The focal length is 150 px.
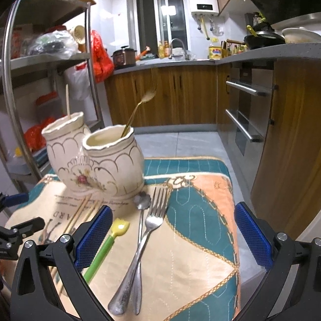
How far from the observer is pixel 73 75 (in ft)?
2.489

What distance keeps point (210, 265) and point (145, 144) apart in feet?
4.797

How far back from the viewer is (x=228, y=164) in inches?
43.01

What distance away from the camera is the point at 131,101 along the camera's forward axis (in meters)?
1.557

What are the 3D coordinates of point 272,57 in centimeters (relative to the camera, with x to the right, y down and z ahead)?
(34.9, -33.9, 30.1)

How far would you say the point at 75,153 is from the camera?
20.3 cm

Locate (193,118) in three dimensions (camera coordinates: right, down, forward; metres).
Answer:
(0.356, -0.457, 1.561)

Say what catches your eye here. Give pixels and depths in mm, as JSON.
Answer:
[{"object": "cloth", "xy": [198, 247], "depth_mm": 151}]

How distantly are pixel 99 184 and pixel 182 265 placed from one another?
0.158 m

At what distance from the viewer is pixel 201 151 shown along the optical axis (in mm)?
1310

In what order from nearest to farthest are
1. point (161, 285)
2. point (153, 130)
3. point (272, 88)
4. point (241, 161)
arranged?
point (161, 285)
point (272, 88)
point (241, 161)
point (153, 130)

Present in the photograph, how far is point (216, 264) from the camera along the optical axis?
127 mm

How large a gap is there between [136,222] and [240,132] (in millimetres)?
841

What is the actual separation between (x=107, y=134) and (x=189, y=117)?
4.731 feet

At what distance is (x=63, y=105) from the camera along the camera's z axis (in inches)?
35.92

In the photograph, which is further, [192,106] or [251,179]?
[192,106]

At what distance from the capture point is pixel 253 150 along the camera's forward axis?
62.9 centimetres

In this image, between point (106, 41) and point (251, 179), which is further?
point (106, 41)
